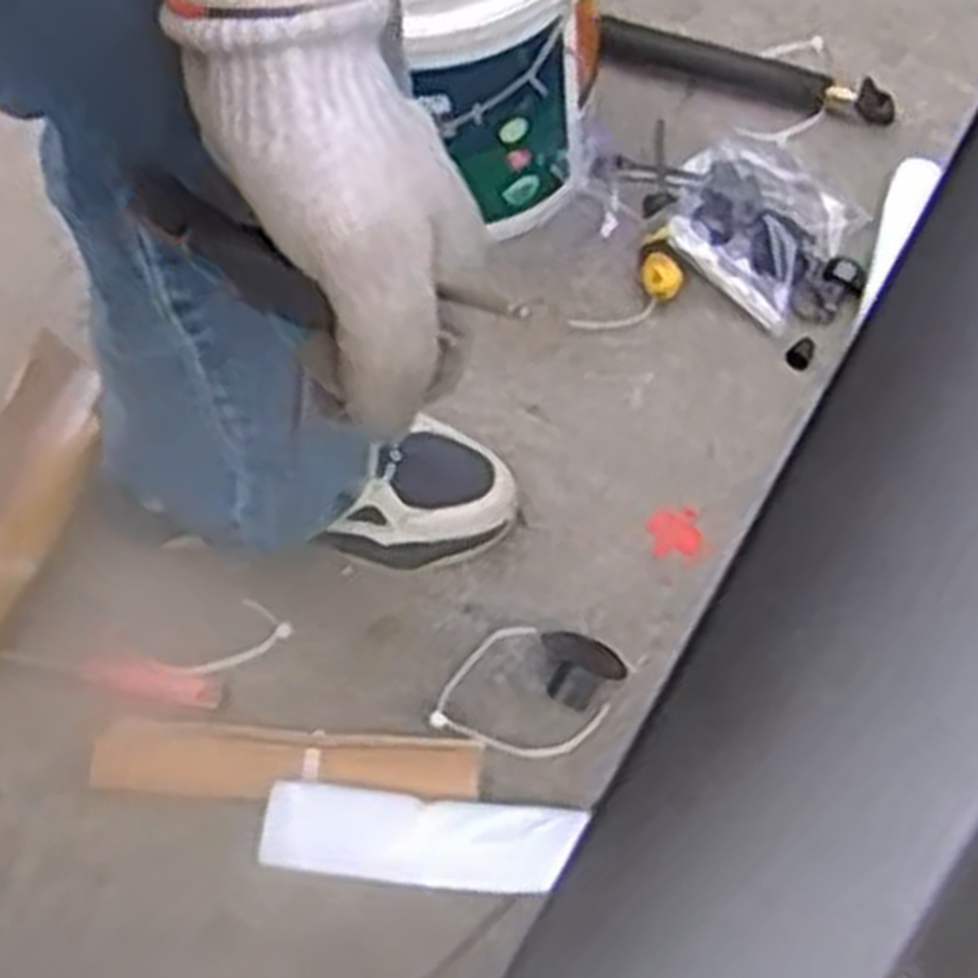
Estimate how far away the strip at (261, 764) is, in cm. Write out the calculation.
Endpoints: (90, 754), (480, 776)
Physical span ≈ 25.1 cm
Span in pixels = √((480 − 90)² + (776 − 754)²) = 391 px
Focal length ≈ 1430 px
Distance from the camera = focal length × physical span / span in pixels = 1430 × 25.1 / 391 = 91.8 cm
